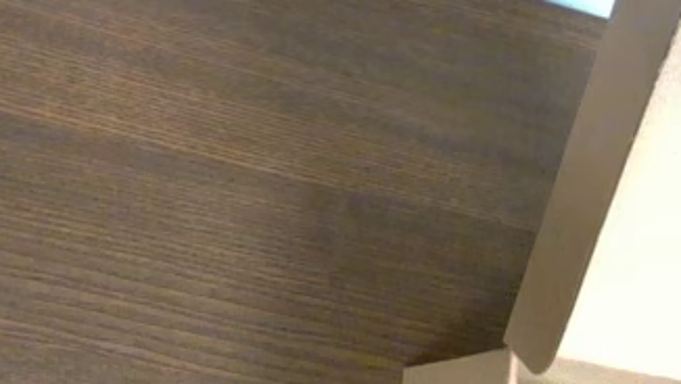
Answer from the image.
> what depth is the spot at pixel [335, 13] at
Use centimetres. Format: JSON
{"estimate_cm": 38.7}
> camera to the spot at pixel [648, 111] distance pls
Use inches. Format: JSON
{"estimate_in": 7.6}
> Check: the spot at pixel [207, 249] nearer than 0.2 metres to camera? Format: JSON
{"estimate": false}
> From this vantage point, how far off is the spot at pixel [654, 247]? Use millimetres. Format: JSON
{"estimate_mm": 239}
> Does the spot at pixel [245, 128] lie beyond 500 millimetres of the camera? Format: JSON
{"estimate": false}
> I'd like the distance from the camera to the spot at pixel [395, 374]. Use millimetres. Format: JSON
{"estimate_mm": 328}
